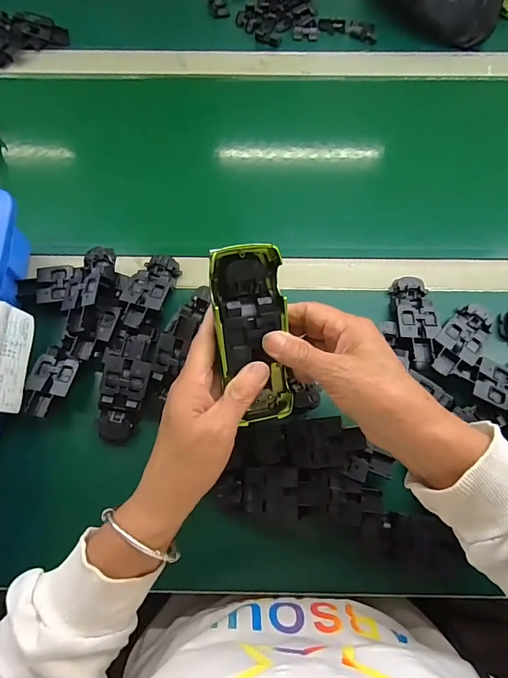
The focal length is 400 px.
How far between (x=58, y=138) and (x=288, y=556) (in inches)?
29.80

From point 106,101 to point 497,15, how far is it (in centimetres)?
64.9

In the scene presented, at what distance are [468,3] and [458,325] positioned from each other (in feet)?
1.59

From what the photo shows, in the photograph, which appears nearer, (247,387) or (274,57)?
(247,387)

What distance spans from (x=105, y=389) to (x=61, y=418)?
0.216 ft

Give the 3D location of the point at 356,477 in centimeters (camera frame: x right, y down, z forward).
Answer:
(9.3, 12.6, 36.0)

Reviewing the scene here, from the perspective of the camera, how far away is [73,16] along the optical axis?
68.6 cm

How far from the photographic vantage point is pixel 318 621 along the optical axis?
307mm

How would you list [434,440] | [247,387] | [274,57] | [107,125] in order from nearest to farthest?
1. [434,440]
2. [247,387]
3. [274,57]
4. [107,125]

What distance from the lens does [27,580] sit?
0.900 feet

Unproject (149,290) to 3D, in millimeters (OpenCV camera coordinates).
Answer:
(-111, -52, 420)

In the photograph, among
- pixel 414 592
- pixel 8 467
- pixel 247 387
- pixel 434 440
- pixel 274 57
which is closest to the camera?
pixel 434 440

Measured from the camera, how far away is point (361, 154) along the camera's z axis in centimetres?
52.8

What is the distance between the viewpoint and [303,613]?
31.3 cm

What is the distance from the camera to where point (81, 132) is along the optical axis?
0.73m

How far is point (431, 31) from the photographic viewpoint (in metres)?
0.59

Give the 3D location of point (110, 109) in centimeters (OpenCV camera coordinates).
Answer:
(-26.6, -42.3, 73.0)

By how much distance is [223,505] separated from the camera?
0.37 metres

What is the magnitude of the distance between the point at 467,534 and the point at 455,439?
67 millimetres

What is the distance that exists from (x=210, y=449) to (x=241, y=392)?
44 mm

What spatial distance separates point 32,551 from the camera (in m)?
0.36

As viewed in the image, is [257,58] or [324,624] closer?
[324,624]

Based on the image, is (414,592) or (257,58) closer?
(414,592)
